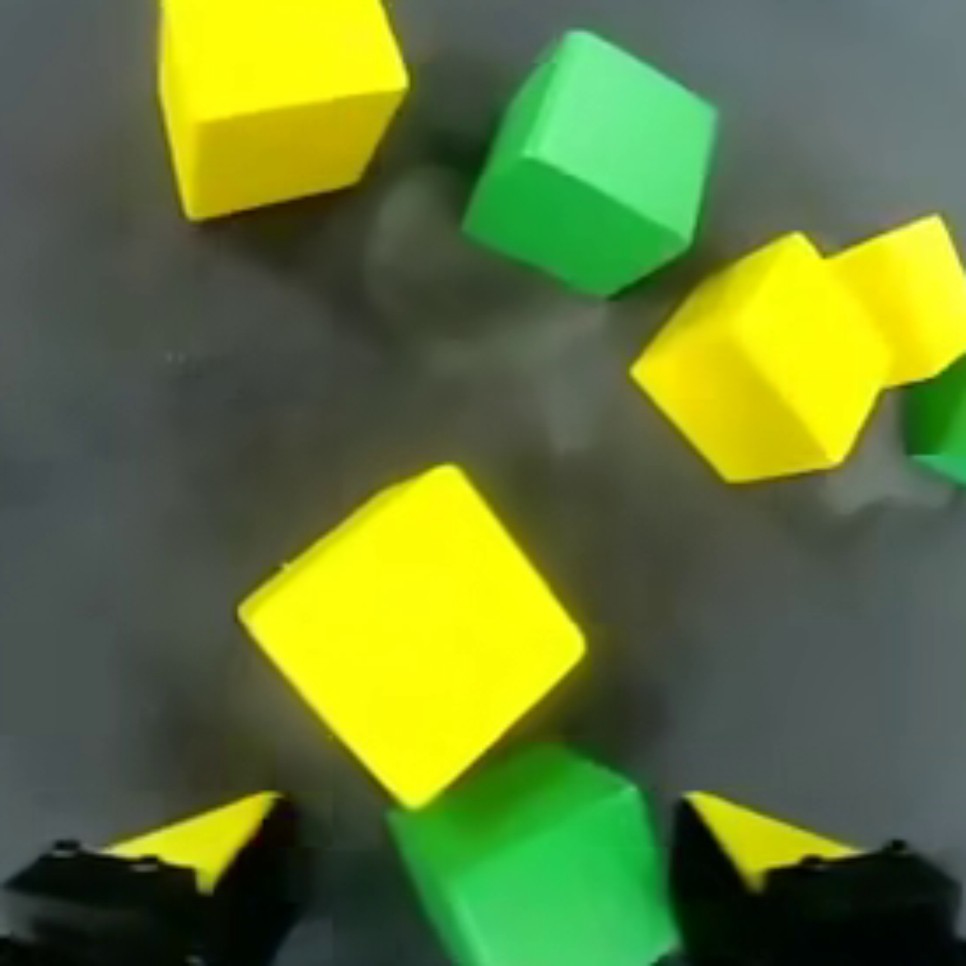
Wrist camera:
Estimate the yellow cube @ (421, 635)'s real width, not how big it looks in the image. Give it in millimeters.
29 millimeters
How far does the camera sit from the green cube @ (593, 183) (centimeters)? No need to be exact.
10 centimeters
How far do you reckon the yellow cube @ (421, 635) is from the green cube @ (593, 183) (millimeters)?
66 millimeters
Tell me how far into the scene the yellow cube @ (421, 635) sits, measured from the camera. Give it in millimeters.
80 millimeters
